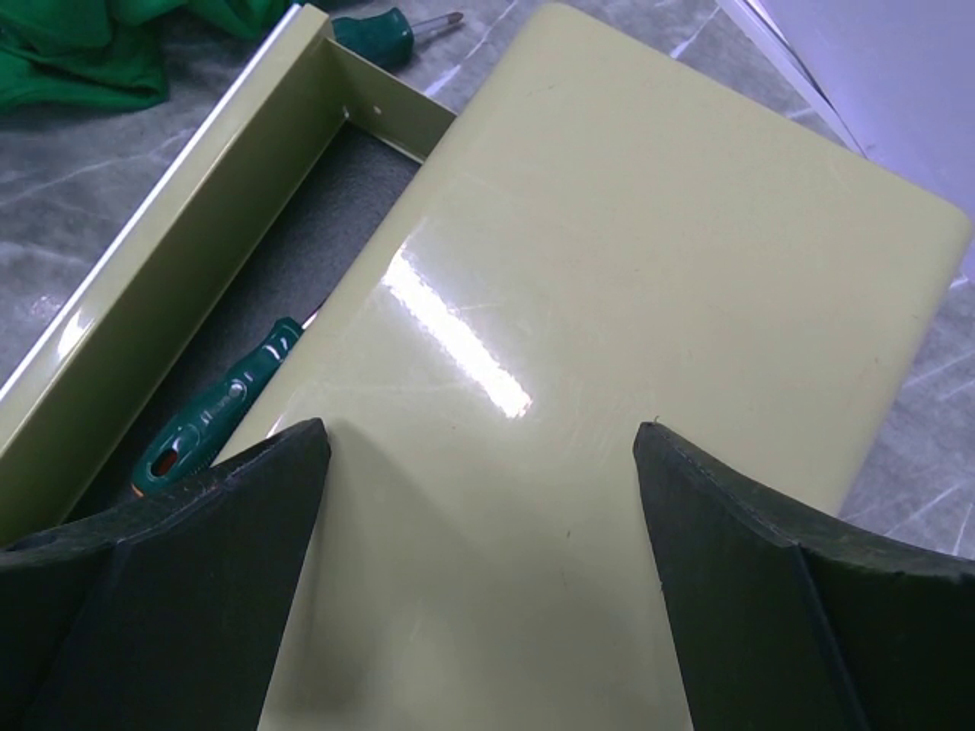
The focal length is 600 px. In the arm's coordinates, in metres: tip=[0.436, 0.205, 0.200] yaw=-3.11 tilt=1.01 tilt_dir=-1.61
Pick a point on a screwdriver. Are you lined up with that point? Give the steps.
Screwdriver: pixel (381, 38)
Going straight down, the gripper lands at: (477, 436)
Offset right in the image ≈ -0.047 m
Offset up in the image ≈ 0.227 m
Image right, in the arm's axes = (cos(yaw), sin(yaw)) = (cos(-3.11), sin(-3.11)) = (-1.000, -0.032)
Image up, in the arm's axes = (-sin(yaw), cos(yaw)) = (0.032, -1.000)
Move = offset right × image right + offset up × image up = -0.047 × (-1.000, -0.032) + 0.227 × (0.032, -1.000) = (0.054, -0.225) m
New position = tip + move = (0.436, 0.205) + (0.054, -0.225) = (0.490, -0.020) m
Length of the move = √(0.054² + (-0.225)²) = 0.231 m
Lined up (within 0.02 m)? 0.231 ≥ 0.02, so no
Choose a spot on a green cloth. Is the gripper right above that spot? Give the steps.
Green cloth: pixel (72, 52)
Going straight down, the gripper lands at: (477, 436)
Offset right in the image ≈ -0.213 m
Offset up in the image ≈ 0.207 m
Image right, in the arm's axes = (cos(yaw), sin(yaw)) = (cos(-3.11), sin(-3.11)) = (-1.000, -0.032)
Image up, in the arm's axes = (-sin(yaw), cos(yaw)) = (0.032, -1.000)
Move = offset right × image right + offset up × image up = -0.213 × (-1.000, -0.032) + 0.207 × (0.032, -1.000) = (0.220, -0.200) m
New position = tip + move = (0.436, 0.205) + (0.220, -0.200) = (0.656, 0.005) m
Length of the move = √(0.220² + (-0.200)²) = 0.297 m
Lined up (within 0.02 m)? 0.297 ≥ 0.02, so no
